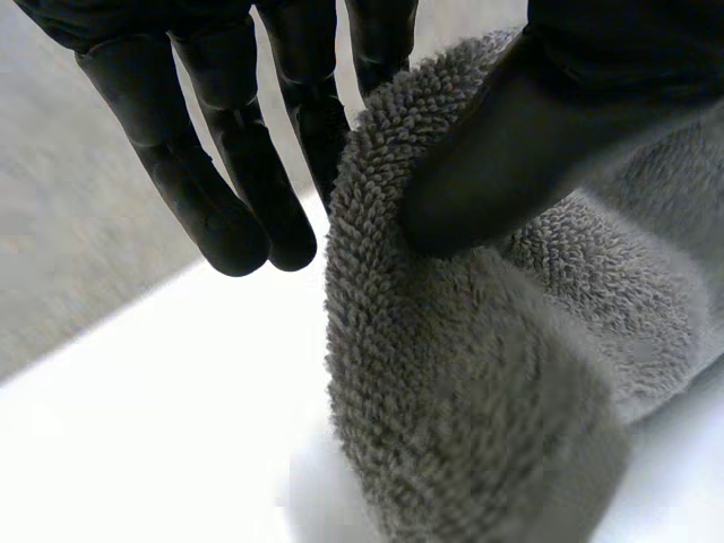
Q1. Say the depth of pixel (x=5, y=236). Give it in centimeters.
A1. Estimated at 55.9 centimeters.

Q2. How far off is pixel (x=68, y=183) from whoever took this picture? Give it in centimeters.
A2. Its depth is about 57.7 centimeters.

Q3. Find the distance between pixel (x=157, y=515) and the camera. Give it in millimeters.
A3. Approximately 277 millimeters.

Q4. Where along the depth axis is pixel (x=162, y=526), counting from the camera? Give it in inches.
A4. About 10.5 inches.

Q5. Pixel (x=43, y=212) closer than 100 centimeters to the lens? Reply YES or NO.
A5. YES

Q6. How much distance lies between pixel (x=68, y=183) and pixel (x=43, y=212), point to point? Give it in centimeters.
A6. Close to 4.8 centimeters.

